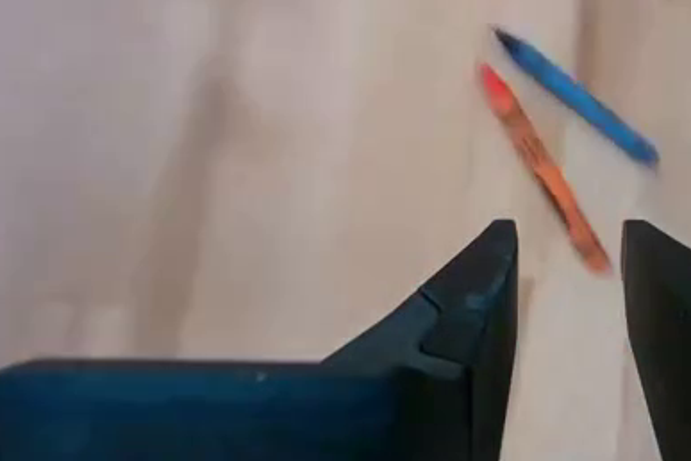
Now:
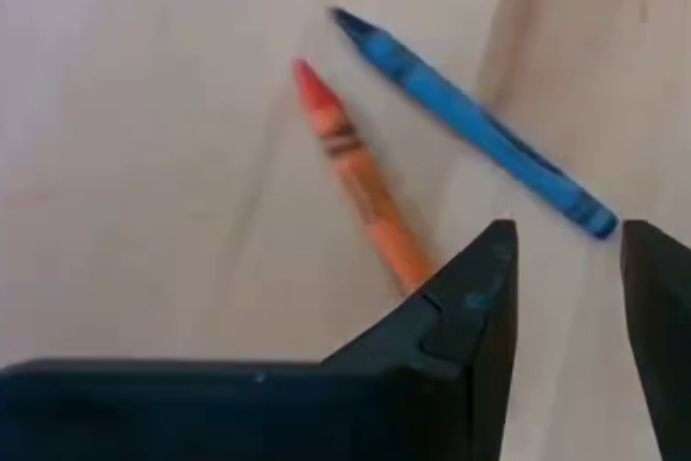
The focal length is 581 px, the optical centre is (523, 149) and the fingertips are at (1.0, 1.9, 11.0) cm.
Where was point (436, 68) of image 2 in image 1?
[553, 65]
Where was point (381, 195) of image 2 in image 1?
[540, 150]
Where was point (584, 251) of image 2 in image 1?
[639, 177]
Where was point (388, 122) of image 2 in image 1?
[533, 101]
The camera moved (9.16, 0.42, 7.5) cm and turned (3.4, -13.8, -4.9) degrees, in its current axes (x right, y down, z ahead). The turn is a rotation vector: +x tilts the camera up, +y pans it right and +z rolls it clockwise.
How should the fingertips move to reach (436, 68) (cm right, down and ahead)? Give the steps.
Same point in image 1: (553, 65)
Lens distortion: small
Without the rotation = (553, 65) rotated by (-3.4, 13.8, 4.9) degrees = (703, 106)
Parallax in x = 703 - 436 = 267 px
Pixels from centre = 703 - 523 = 180 px
Depth = (focal length * move right - pixels from centre * move ahead) / parallax = (581 * 9.16 - 180 * 7.5) / 267 = (5321.96 - 1350) / 267 = 3971.96 / 267 = 14.9 cm
Right of the camera = (x - centre x) * depth / focal length = (436 - 523) * 14.9 / 581 = -2.2 cm
Down from the camera = (y - centre y) * depth / focal length = (68 - 149) * 14.9 / 581 = -2.1 cm
Offset = (right, down, depth) - fingertips = (-2.2, -2.1, 14.9) - (1.0, 1.9, 11.0) = (-3.2, -4.0, 3.9) cm
Between the fingers? no
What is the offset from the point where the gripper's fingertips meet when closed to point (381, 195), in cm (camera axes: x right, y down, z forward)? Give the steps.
Same point in image 1: (540, 150)
Lens distortion: small
Without the rotation = (540, 150) rotated by (-3.4, 13.8, 4.9) degrees = (682, 193)
Parallax in x = 682 - 381 = 301 px
Pixels from centre = 682 - 523 = 159 px
Depth = (focal length * move right - pixels from centre * move ahead) / parallax = (581 * 9.16 - 159 * 7.5) / 301 = (5321.96 - 1192.5) / 301 = 4129.46 / 301 = 13.7 cm
Right of the camera = (x - centre x) * depth / focal length = (381 - 523) * 13.7 / 581 = -3.3 cm
Down from the camera = (y - centre y) * depth / focal length = (195 - 149) * 13.7 / 581 = 1.1 cm
Offset = (right, down, depth) - fingertips = (-3.3, 1.1, 13.7) - (1.0, 1.9, 11.0) = (-4.3, -0.8, 2.7) cm
Between the fingers? no
